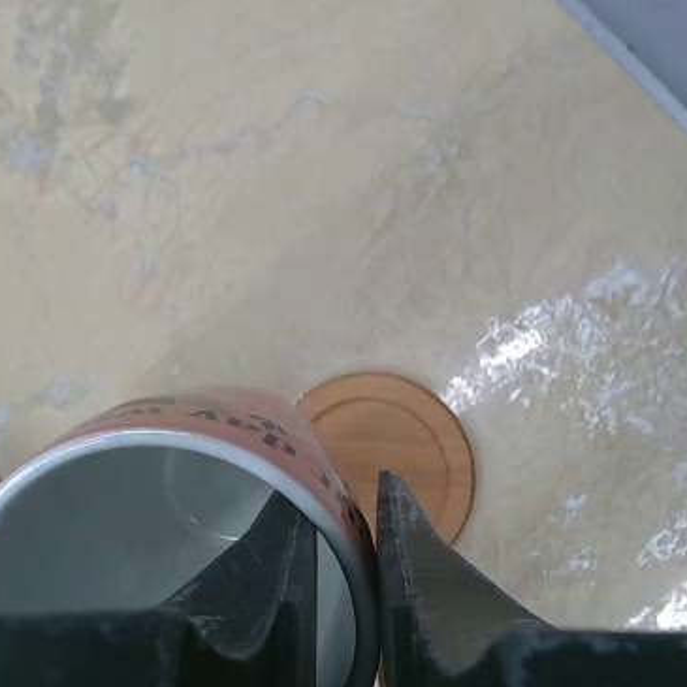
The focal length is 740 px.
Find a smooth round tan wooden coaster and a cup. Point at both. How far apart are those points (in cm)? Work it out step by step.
Smooth round tan wooden coaster: at (381, 422), depth ≈ 31.7 cm
Cup: at (145, 492), depth ≈ 16.3 cm
Difference across the image ≈ 5.8 cm
Depth difference = 31.7 - 16.3 = 15.4 cm
Distance = √(difference across the image² + depth difference²) = √(5.8² + 15.4²) = 16.5 cm
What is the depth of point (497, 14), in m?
0.323
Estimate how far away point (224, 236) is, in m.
0.344
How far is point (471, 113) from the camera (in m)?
0.323
